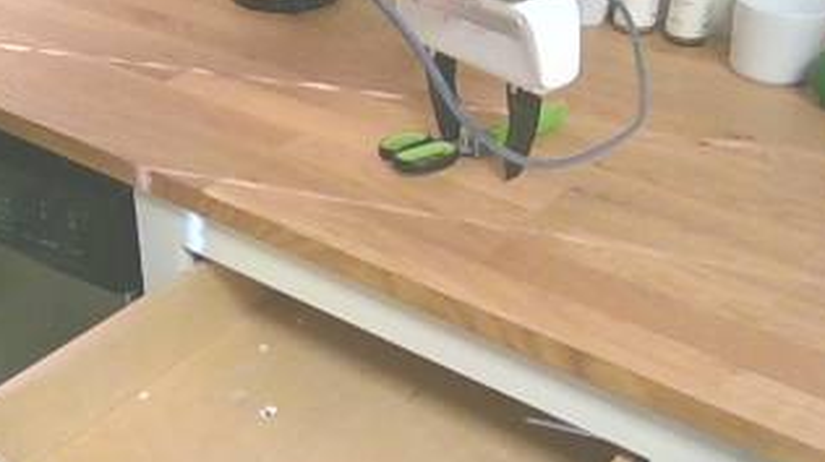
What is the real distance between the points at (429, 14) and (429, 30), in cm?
1.5
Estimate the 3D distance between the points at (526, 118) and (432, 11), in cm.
12.5
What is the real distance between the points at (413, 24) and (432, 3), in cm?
3.6
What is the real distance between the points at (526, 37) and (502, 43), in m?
0.03
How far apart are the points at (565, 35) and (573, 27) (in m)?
0.009
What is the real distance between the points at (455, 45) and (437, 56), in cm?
4.4
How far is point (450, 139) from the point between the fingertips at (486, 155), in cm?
4.2
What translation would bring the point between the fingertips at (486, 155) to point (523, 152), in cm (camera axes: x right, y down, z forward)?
2.0, 0.2, -5.2
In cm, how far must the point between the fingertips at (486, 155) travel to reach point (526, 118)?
8.1
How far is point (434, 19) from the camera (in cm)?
86.2
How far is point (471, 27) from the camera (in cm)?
82.0
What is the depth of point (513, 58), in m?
0.79
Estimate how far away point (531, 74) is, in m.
0.77
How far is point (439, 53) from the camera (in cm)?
88.6
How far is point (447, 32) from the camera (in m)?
0.85
